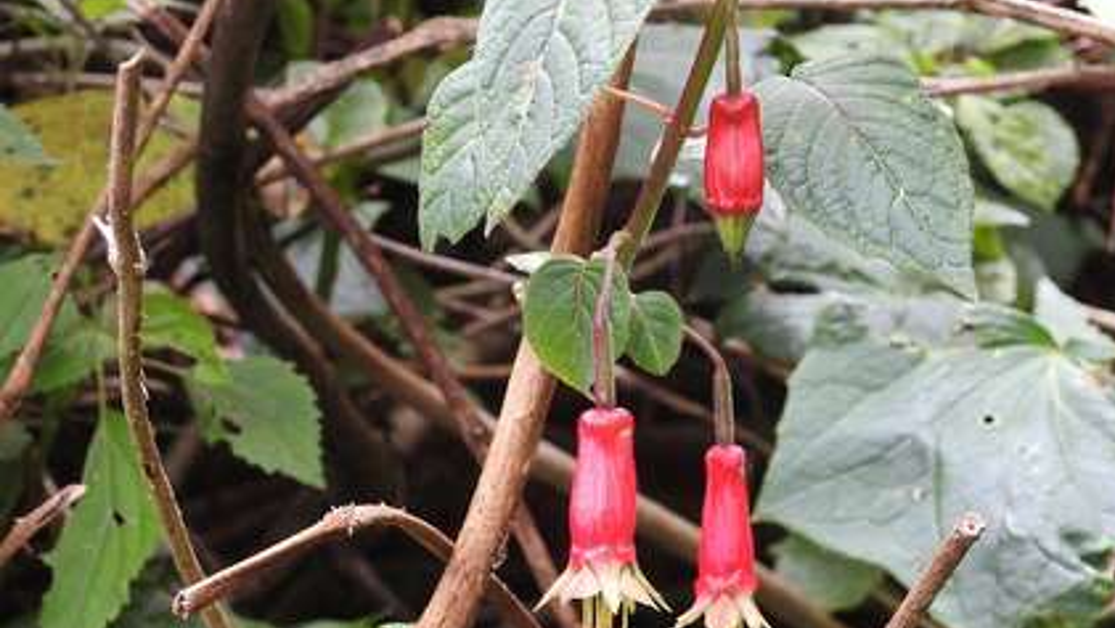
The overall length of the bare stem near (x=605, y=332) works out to 28 mm.
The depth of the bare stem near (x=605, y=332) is 446 mm.
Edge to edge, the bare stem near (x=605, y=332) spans 3 mm.
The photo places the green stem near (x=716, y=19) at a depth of 452 mm.
